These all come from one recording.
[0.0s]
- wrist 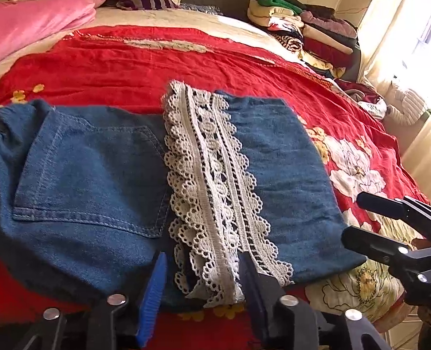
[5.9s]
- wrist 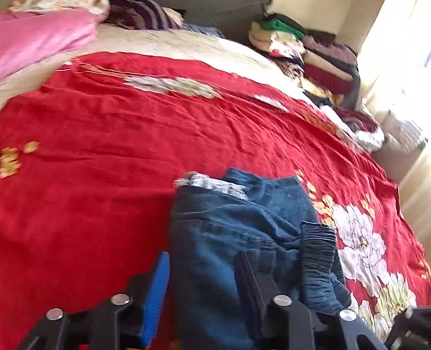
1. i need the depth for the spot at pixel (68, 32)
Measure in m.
0.503 metres.
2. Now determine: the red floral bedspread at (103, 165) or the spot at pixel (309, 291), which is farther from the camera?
The red floral bedspread at (103, 165).
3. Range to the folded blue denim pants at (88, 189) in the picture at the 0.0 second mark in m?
0.122 metres.
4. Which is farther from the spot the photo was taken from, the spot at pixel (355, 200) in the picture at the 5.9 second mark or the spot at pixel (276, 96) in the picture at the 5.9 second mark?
The spot at pixel (276, 96) in the picture at the 5.9 second mark.
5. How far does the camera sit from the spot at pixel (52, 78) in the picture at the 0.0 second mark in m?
0.236 metres.
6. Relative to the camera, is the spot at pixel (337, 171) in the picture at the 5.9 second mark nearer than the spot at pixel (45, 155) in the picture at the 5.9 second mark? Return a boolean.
False
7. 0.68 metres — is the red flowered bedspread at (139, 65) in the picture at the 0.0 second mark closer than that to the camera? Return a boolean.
True
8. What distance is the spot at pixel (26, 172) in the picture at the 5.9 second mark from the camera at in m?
0.179 metres.
